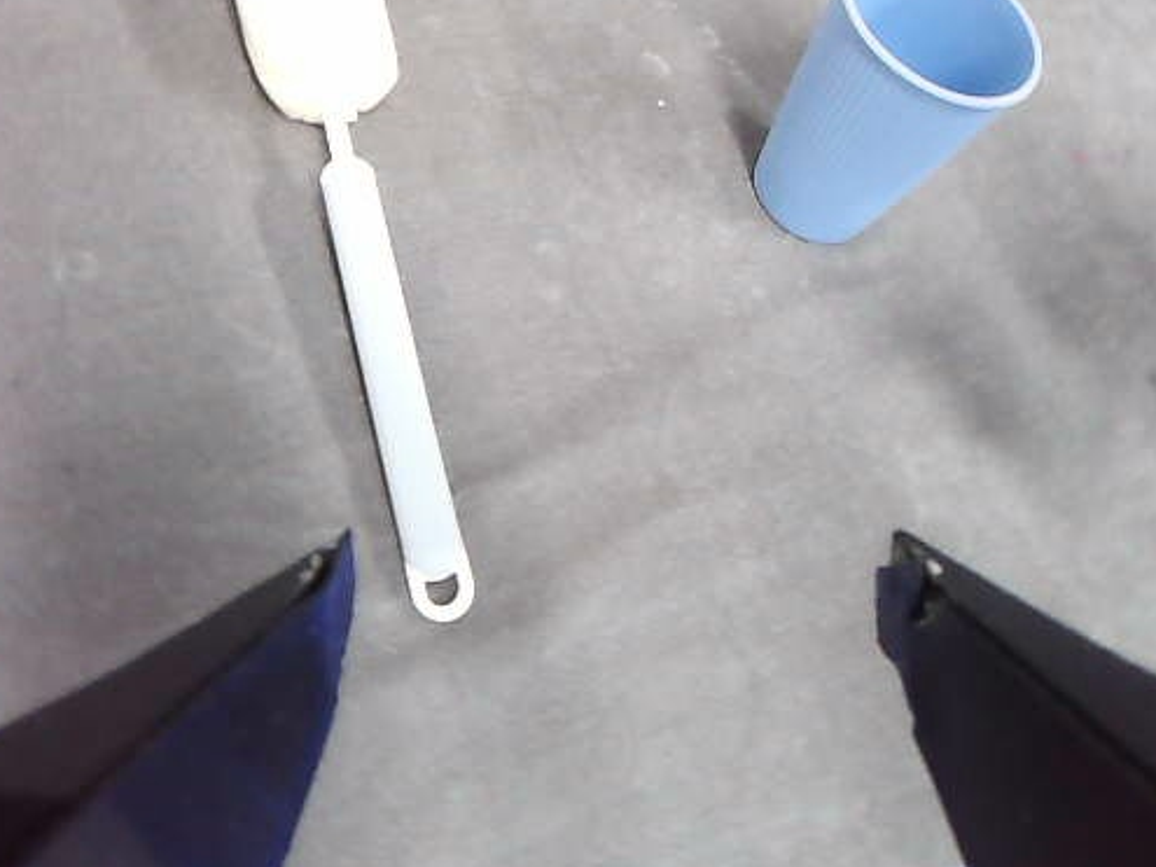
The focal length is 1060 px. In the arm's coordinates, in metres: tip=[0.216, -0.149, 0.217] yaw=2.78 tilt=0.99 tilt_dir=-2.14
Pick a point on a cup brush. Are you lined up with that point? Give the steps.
Cup brush: at (360, 213)
Where the gripper would land if lowered straight down: (407, 856)
Gap right in the image ≈ -0.041 m
Gap up in the image ≈ 0.197 m
Image right, in the arm's axes = (cos(yaw), sin(yaw)) = (cos(2.78), sin(2.78)) = (-0.935, 0.354)
Image up, in the arm's axes = (-sin(yaw), cos(yaw)) = (-0.354, -0.935)
Move = gap right × image right + gap up × image up = -0.041 × (-0.935, 0.354) + 0.197 × (-0.354, -0.935) = (-0.031, -0.199) m
New position = tip + move = (0.216, -0.149) + (-0.031, -0.199) = (0.185, -0.348) m
Length of the move = √((-0.031)² + (-0.199)²) = 0.201 m
Lined up (within 0.02 m)? 0.201 ≥ 0.02, so no
